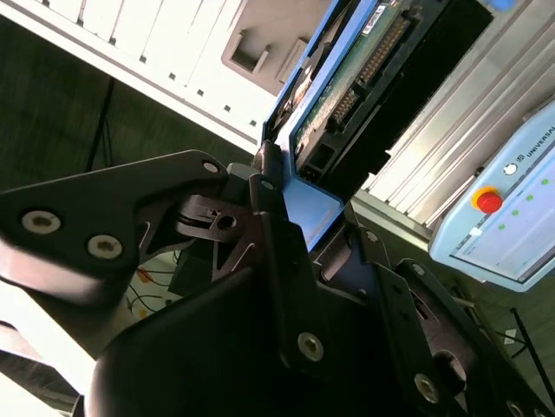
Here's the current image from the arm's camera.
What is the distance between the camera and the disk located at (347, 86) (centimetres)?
Around 12 cm.

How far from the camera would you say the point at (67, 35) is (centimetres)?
Around 41 cm.

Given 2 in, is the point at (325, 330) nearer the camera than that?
No.

